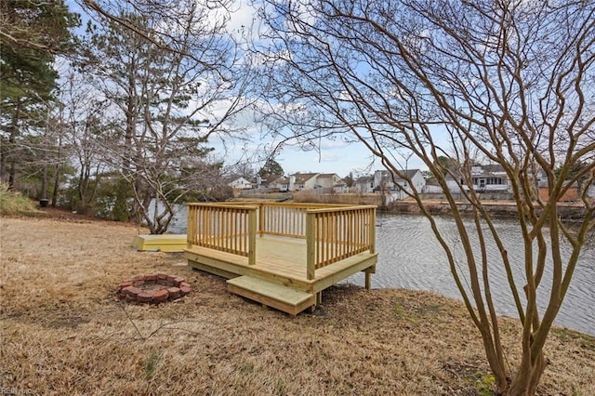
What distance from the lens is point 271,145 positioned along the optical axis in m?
3.23

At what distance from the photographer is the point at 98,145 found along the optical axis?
6.66m

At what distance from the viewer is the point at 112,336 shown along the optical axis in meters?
2.53

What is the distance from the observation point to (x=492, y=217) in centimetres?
1755

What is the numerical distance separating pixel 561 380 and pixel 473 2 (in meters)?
3.06

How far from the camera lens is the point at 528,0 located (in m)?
2.29

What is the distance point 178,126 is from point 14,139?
29.5 feet

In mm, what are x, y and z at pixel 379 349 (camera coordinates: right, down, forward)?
(756, 1396, 2854)

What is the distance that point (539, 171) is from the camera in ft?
10.5

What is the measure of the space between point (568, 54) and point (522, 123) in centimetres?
85

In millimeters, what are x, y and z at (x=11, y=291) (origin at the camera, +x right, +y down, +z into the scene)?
(-3266, 1067, 3549)

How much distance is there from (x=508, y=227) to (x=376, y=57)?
14.3m

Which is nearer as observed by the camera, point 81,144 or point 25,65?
point 81,144

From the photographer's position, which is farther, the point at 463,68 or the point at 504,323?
the point at 504,323

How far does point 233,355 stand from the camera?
2.50 m

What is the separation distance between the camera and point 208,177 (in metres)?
8.59

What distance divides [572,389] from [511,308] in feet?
10.9

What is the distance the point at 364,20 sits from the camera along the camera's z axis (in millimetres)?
2270

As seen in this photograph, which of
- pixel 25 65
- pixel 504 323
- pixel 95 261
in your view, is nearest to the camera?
pixel 504 323

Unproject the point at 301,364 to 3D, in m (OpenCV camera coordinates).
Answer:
(0.03, 1.34, 2.49)

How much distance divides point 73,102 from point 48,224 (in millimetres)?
4040

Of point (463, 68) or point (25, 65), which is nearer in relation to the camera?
point (463, 68)

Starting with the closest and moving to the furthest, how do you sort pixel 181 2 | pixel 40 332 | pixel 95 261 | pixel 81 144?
pixel 40 332 < pixel 181 2 < pixel 95 261 < pixel 81 144
